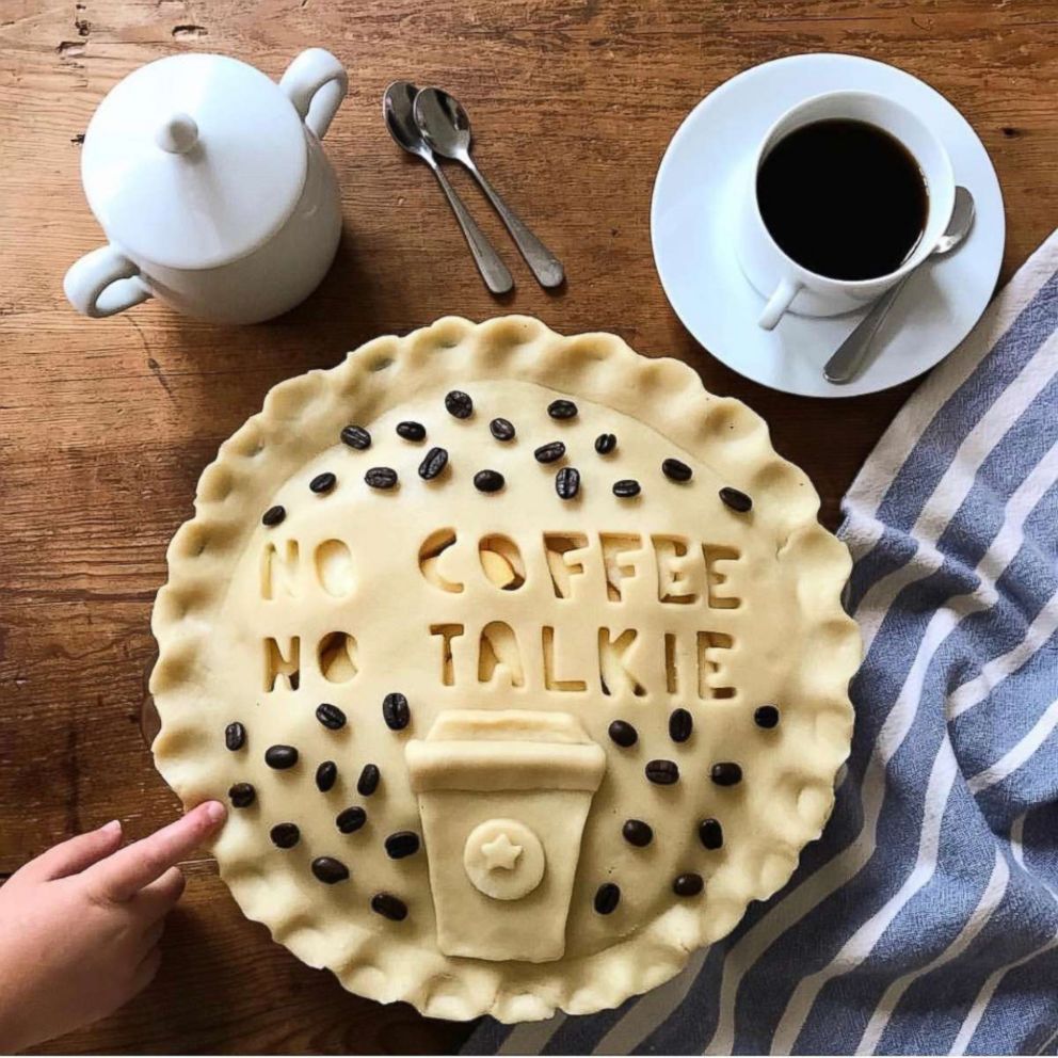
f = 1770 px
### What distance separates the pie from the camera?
0.68 m

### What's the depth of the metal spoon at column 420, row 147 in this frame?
0.79 m

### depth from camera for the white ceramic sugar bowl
0.68 m

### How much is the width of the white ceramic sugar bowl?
0.14 m

